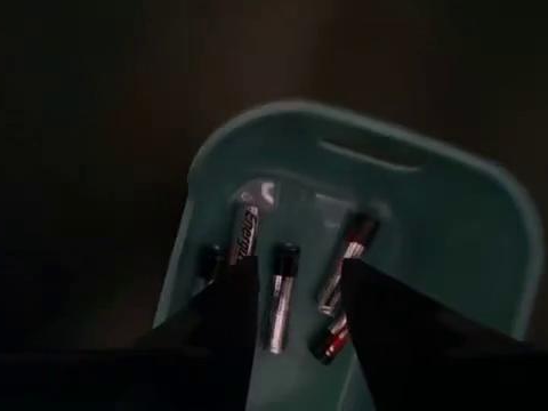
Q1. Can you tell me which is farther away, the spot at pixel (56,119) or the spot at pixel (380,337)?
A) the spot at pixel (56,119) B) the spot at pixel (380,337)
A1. A) the spot at pixel (56,119)

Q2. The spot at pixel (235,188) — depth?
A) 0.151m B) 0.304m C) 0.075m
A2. A) 0.151m

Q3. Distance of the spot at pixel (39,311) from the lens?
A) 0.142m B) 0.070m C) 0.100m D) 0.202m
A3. A) 0.142m

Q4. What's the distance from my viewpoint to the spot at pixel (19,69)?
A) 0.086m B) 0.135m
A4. B) 0.135m

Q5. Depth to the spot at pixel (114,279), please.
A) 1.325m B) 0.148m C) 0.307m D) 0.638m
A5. B) 0.148m

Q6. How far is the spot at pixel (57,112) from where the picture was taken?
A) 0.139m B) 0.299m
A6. A) 0.139m

